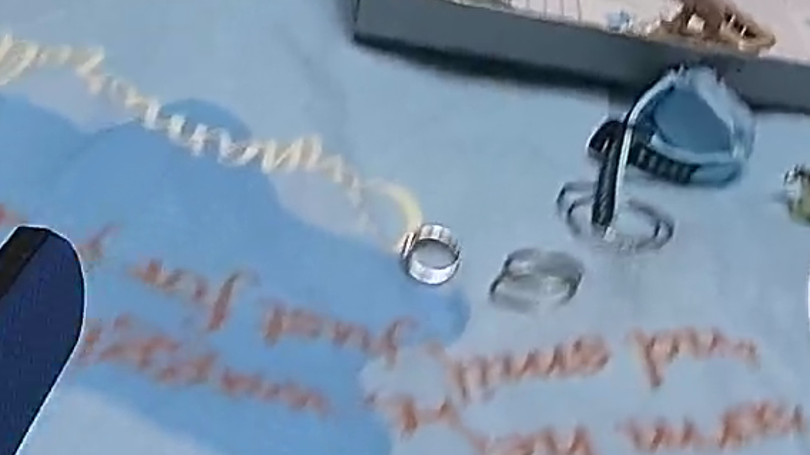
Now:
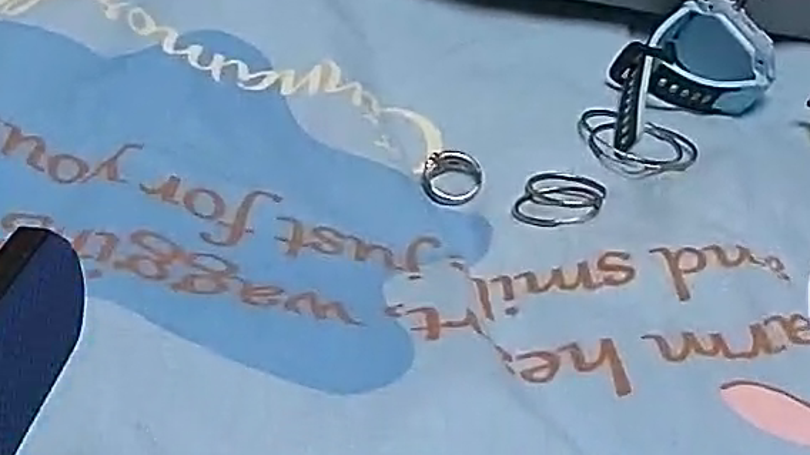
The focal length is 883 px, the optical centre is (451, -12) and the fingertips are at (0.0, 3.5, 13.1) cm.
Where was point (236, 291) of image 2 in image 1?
[217, 380]
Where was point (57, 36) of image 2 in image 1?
[40, 109]
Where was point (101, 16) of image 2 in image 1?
[84, 89]
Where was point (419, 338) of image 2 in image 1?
[397, 430]
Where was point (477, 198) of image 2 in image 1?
[454, 278]
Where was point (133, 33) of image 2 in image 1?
[115, 105]
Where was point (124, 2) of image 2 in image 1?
[107, 72]
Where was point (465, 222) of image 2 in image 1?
[443, 303]
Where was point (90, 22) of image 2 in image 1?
[73, 95]
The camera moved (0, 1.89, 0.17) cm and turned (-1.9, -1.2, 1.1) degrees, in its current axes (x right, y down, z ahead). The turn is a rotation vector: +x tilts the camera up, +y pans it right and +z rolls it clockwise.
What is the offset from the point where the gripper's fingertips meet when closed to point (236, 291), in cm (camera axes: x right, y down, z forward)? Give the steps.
In image 1: (217, 380)
Lens distortion: too large to triangulate
Depth by eye: about 21.0 cm
Right of the camera: about -5.5 cm
Down from the camera: about 7.7 cm
Offset = (right, down, depth) - fingertips = (-5.5, 7.7, 21.0) - (0.0, 3.5, 13.1) = (-5.5, 4.2, 7.9) cm
If I closed now, would that point be between the fingertips? no
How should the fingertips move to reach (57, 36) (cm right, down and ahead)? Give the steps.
In image 1: (40, 109)
Lens distortion: too large to triangulate
Depth by eye: about 29.5 cm
Right of the camera: about -14.2 cm
Down from the camera: about 1.7 cm
Offset = (right, down, depth) - fingertips = (-14.2, 1.7, 29.5) - (0.0, 3.5, 13.1) = (-14.2, -1.8, 16.4) cm
If I closed now, would that point be between the fingertips? no
